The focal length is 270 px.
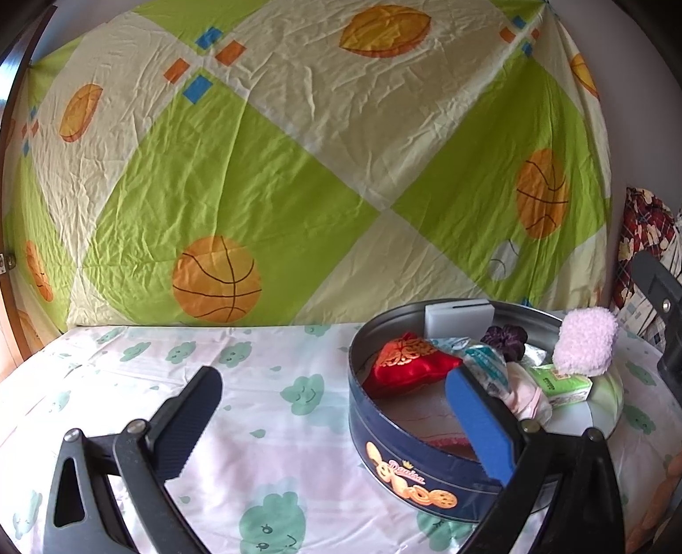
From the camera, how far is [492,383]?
0.184 meters

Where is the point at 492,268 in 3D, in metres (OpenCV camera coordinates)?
(0.251, -0.017, 0.397)

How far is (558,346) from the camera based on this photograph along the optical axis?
199 millimetres

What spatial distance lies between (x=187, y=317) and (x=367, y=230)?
0.321 meters

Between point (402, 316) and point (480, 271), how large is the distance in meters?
0.184

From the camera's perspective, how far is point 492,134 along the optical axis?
33.4cm

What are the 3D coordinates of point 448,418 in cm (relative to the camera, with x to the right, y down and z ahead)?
(8.2, 10.4, 17.0)

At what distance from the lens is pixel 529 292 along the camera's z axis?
40.9 centimetres

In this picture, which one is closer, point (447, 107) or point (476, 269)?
point (447, 107)

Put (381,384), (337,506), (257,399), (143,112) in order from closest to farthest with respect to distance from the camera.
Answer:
(337,506), (381,384), (257,399), (143,112)

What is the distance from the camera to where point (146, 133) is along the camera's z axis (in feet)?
0.936

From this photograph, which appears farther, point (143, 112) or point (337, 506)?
point (143, 112)

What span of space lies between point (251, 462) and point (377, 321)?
19.1 centimetres

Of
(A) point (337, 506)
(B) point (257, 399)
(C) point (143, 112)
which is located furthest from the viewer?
(C) point (143, 112)

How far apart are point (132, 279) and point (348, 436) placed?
40.7 centimetres

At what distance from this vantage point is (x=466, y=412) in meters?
0.084

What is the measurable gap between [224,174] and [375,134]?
207 millimetres

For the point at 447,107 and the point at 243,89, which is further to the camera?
the point at 447,107

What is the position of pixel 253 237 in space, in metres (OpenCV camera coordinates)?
(-0.118, -0.054, 0.347)

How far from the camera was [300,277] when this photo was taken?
38.8cm

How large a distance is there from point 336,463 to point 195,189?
0.363 metres

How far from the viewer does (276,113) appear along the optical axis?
0.300m

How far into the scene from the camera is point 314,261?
378 mm
